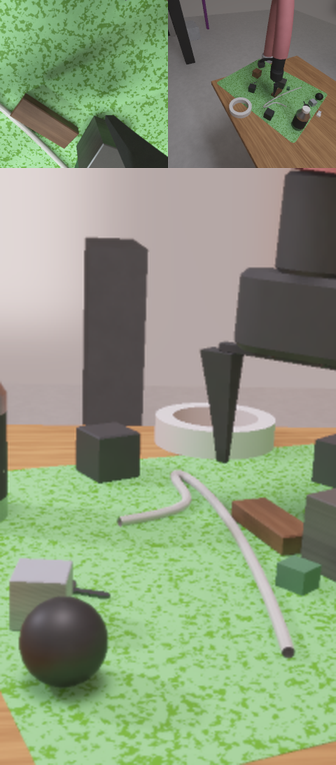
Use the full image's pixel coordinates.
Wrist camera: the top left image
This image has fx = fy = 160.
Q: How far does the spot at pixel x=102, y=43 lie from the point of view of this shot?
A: Approximately 16 centimeters.
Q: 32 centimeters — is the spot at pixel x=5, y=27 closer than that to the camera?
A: Yep.
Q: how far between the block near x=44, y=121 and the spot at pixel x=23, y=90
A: Approximately 4 centimeters.
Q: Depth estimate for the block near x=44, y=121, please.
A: Approximately 16 centimeters.
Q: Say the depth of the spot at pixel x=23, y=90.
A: Approximately 16 centimeters.
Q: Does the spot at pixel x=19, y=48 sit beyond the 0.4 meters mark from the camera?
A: Nope.
